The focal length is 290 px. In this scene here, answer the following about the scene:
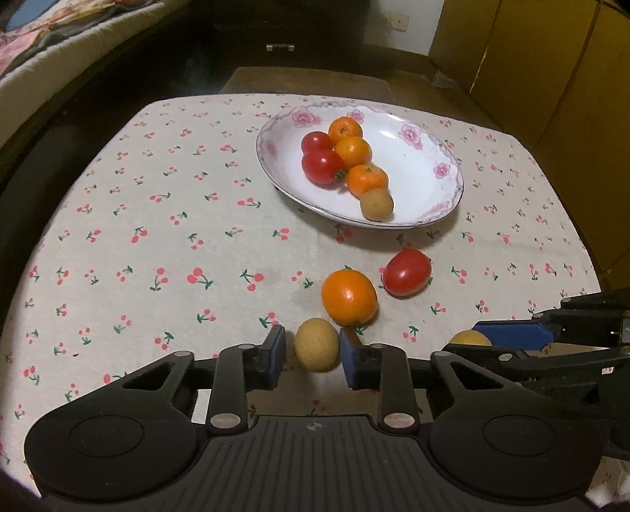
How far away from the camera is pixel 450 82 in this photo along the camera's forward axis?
3.356ft

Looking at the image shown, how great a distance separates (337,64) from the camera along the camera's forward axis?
0.867m

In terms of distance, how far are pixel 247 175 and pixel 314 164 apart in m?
0.067

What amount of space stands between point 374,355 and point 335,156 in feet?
0.578

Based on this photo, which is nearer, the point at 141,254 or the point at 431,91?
the point at 141,254

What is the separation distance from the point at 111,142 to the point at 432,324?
1.295 feet

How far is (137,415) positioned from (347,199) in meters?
0.220

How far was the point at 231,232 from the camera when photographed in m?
0.217

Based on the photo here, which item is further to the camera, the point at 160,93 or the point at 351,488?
the point at 160,93

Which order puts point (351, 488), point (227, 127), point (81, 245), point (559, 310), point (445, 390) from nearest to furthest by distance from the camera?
point (351, 488)
point (445, 390)
point (559, 310)
point (81, 245)
point (227, 127)

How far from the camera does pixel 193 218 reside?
0.723ft

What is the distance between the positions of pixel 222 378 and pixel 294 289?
0.392ft

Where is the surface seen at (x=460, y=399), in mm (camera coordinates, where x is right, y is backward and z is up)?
(38, -65, -35)

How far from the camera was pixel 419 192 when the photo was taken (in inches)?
10.12

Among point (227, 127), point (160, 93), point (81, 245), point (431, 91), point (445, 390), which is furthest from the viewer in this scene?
point (431, 91)

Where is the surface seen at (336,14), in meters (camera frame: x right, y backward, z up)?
(0.074, -0.701, 0.823)

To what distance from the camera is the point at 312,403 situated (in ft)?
0.520

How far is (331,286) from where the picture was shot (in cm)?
17.4

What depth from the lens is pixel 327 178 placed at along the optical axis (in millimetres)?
234

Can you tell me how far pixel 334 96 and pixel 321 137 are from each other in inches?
6.17

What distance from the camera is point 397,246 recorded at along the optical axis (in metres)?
0.228

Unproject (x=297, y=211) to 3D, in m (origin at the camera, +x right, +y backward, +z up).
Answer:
(-0.013, -0.236, 0.044)

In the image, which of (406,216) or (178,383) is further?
(406,216)
